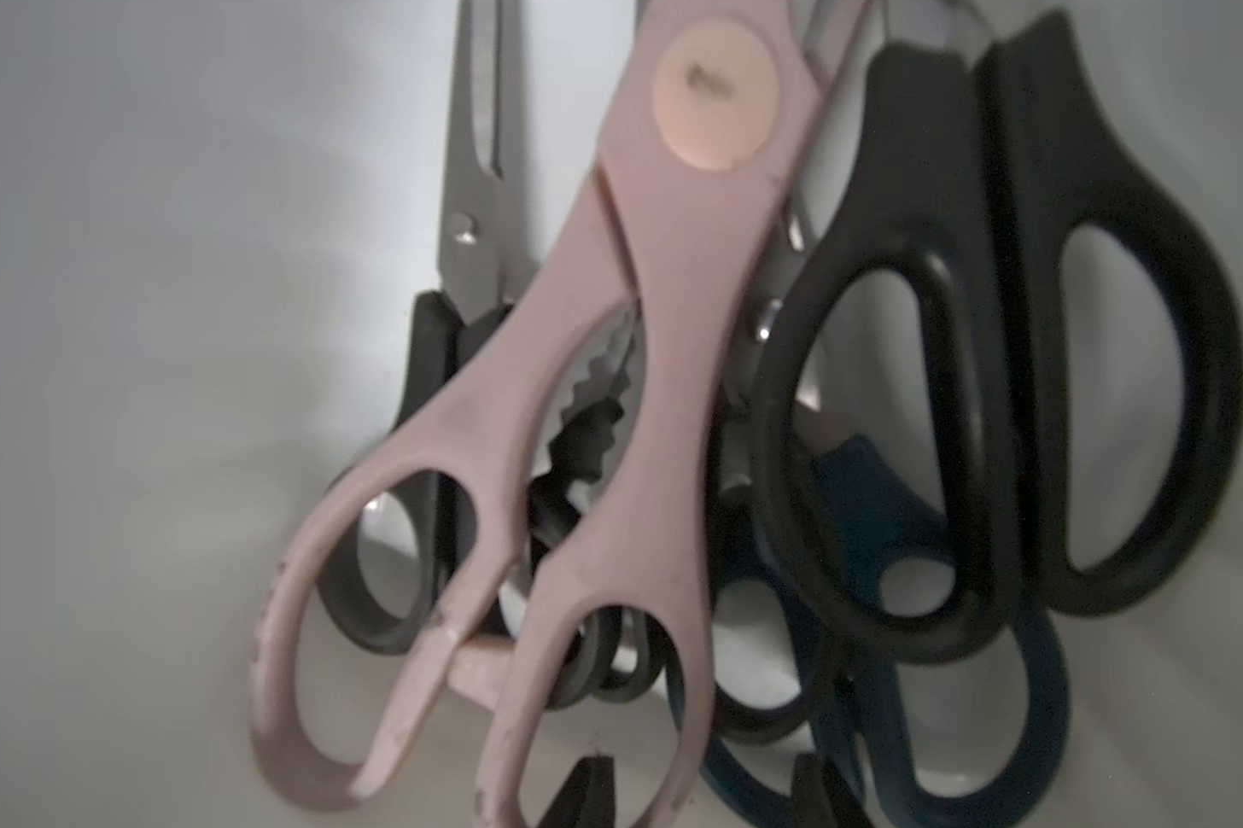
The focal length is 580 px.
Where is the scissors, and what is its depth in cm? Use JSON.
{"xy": [993, 166], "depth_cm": 6.7}
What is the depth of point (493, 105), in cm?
9.4
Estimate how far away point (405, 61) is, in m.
0.096
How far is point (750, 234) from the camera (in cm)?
7.5
